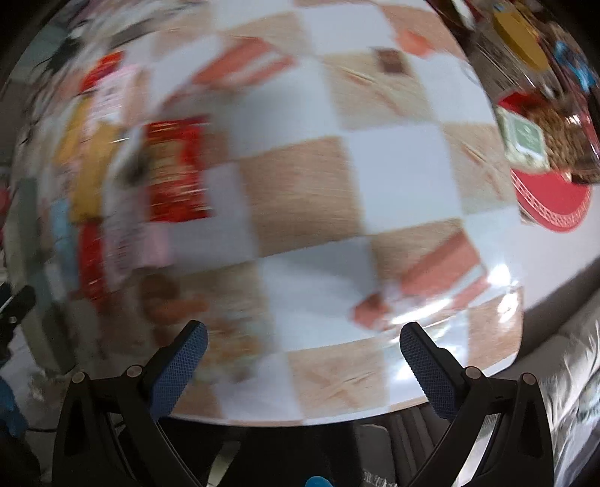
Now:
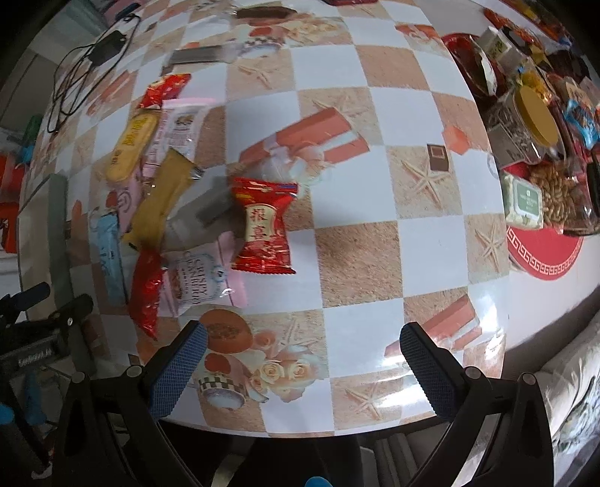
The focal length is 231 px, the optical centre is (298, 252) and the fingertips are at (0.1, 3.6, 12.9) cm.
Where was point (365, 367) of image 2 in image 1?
[328, 337]
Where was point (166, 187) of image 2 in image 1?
[97, 156]
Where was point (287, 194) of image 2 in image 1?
[193, 126]
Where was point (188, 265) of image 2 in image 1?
[117, 229]
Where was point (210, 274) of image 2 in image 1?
[133, 233]
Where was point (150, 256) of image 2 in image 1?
[88, 229]
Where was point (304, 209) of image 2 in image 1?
[222, 141]
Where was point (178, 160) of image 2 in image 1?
[106, 127]
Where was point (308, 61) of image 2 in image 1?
[232, 5]
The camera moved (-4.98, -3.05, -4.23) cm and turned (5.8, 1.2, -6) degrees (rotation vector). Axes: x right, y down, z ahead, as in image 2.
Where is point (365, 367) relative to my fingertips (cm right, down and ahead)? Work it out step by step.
In image 1: (328, 337)
Lens distortion: too large to triangulate
Depth ≈ 18.2 cm
Right of the camera ≈ 5.9 cm
Down from the camera ≈ 10.4 cm
From the fingertips = (right, down, depth) − fingertips = (5.9, 10.4, 18.2) − (0.1, 3.6, 12.9) = (5.8, 6.8, 5.3) cm
Between the fingers? no
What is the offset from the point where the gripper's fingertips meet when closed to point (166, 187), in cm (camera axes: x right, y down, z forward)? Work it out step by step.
In image 1: (97, 156)
Lens distortion: too large to triangulate
Depth ≈ 17.9 cm
Right of the camera ≈ -12.1 cm
Down from the camera ≈ -5.9 cm
From the fingertips = (right, down, depth) − fingertips = (-12.1, -5.9, 17.9) − (0.1, 3.6, 12.9) = (-12.2, -9.5, 5.0) cm
Between the fingers? no
